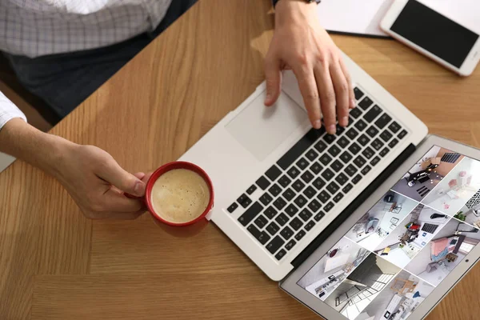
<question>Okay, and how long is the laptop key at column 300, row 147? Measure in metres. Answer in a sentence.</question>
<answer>Tip to tip, the laptop key at column 300, row 147 measures about 0.089 m.</answer>
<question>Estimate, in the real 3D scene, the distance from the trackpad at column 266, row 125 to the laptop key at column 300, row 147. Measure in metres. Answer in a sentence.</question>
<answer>Measured in 3D, the distance from the trackpad at column 266, row 125 to the laptop key at column 300, row 147 is 0.061 m.</answer>
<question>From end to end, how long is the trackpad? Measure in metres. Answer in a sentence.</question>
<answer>Based on the photo, the length of the trackpad is estimated at 0.111 m.</answer>
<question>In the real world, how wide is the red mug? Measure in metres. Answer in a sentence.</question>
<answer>The red mug is roughly 0.089 m across.</answer>
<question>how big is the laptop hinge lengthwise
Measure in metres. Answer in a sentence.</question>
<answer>Along its longest axis, the laptop hinge measures 0.251 m.</answer>
